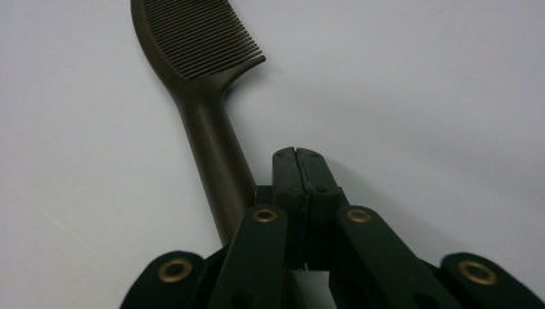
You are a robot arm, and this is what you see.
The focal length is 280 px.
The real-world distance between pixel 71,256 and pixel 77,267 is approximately 6 mm.
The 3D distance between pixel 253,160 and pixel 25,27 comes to 170 mm.
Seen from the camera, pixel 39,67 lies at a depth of 154 mm.
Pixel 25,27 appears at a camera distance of 167 mm.
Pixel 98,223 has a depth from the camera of 117 mm.
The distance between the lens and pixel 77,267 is 112 mm.
